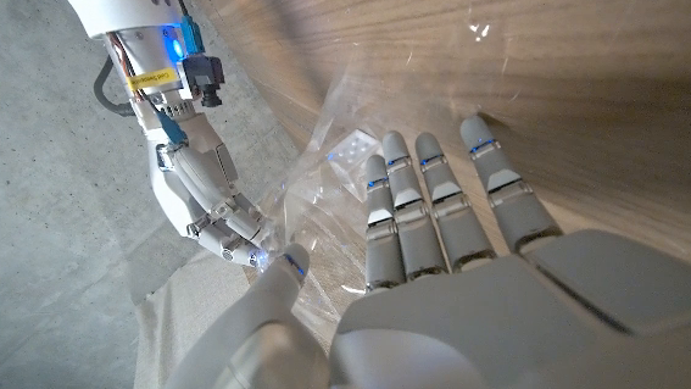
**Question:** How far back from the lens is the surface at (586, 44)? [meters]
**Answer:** 0.100 m

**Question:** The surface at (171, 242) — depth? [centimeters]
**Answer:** 101.9 cm

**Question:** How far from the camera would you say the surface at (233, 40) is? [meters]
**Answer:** 0.741 m

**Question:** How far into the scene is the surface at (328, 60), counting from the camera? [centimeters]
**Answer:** 30.0 cm

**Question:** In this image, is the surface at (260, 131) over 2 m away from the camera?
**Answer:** No

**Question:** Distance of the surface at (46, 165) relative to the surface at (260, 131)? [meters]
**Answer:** 0.633 m

